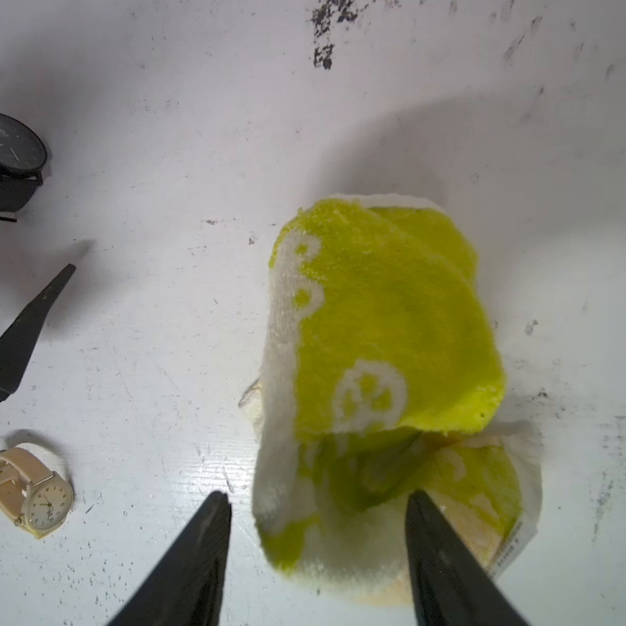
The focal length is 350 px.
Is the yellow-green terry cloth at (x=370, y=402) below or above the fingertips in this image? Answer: Above.
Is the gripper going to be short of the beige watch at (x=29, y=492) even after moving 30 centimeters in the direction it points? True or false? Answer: False.
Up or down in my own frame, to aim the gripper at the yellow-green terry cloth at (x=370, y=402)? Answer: Up.
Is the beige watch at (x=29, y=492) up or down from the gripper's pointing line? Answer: Down.
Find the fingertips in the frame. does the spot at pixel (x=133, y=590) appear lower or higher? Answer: Lower.
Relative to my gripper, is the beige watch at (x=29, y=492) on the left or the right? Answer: Left.
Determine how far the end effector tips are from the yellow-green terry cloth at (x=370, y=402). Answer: 3.0 centimeters.
